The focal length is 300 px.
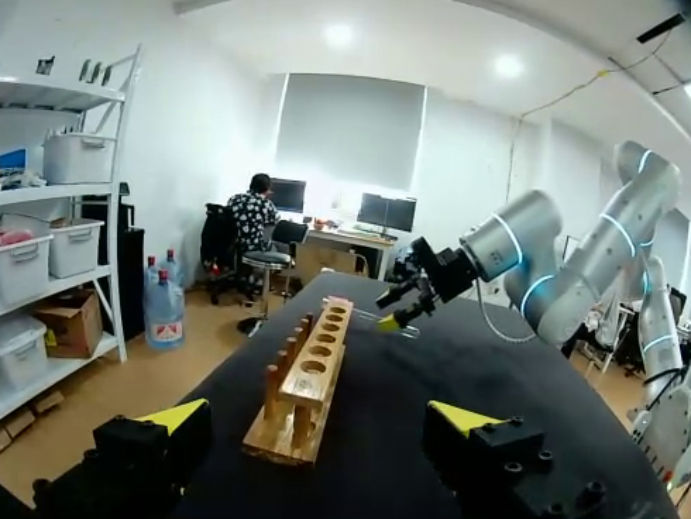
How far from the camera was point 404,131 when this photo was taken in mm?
2788

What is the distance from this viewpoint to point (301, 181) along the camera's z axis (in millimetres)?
2864

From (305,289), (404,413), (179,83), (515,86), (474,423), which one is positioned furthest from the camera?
(515,86)

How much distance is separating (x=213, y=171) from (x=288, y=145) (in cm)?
86.9

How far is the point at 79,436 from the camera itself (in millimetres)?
685

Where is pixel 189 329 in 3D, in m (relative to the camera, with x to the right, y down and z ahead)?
(-1.108, 0.479, 1.867)

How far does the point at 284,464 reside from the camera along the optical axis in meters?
0.212

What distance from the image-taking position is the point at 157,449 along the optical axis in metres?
0.053

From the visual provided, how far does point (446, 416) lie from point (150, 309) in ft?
6.017

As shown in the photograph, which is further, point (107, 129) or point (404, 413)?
point (107, 129)

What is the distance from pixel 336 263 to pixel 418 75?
82.18 inches

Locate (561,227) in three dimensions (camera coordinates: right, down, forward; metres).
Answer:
(0.385, -0.069, 0.425)

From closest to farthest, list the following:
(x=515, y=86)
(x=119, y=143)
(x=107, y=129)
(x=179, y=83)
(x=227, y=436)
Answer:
(x=227, y=436) → (x=119, y=143) → (x=107, y=129) → (x=179, y=83) → (x=515, y=86)

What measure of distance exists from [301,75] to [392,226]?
6.483 ft

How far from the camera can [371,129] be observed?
2.835m

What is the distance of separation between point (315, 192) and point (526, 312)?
2.805 meters

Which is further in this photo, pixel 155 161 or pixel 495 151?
pixel 495 151

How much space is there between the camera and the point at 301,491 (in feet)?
0.606

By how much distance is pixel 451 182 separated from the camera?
280.2 cm

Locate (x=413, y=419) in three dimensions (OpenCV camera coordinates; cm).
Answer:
(8.5, 18.6, 30.9)

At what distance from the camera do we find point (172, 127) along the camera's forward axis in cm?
190.6

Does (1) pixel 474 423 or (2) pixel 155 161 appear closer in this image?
(1) pixel 474 423

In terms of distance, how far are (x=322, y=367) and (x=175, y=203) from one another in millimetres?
2454
